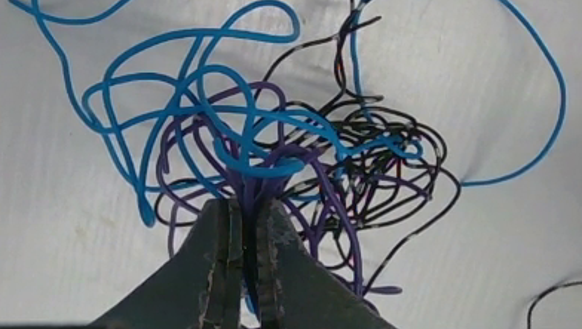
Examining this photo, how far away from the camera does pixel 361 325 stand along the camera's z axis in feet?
0.262

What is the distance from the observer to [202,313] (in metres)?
0.082

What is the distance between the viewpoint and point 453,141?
0.892 ft

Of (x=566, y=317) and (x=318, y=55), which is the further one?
(x=566, y=317)

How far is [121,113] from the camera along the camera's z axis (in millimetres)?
234

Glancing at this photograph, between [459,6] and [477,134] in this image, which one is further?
[477,134]

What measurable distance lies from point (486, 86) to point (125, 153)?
0.484ft

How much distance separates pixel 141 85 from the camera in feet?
0.762

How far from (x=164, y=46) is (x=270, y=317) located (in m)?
0.167

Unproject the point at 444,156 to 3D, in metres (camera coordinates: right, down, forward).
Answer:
(0.063, -0.004, 0.273)

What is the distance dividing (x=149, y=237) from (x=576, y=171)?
0.189m

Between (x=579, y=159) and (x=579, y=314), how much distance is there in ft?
0.267

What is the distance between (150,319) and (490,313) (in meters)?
0.257

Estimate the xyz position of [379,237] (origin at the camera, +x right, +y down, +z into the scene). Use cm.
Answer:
(3.7, 3.1, 27.9)

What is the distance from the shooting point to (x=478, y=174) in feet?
0.919

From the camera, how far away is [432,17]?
25.2 centimetres

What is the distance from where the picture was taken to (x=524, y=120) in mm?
277

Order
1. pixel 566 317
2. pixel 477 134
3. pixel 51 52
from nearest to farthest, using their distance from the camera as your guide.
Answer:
1. pixel 51 52
2. pixel 477 134
3. pixel 566 317

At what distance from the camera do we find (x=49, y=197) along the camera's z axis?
0.238 m

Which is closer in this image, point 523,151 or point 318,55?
point 318,55

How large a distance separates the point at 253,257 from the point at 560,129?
212mm

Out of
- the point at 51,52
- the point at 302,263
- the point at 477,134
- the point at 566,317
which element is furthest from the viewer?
the point at 566,317

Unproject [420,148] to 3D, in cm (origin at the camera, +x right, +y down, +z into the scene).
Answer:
(5.2, -0.7, 26.6)
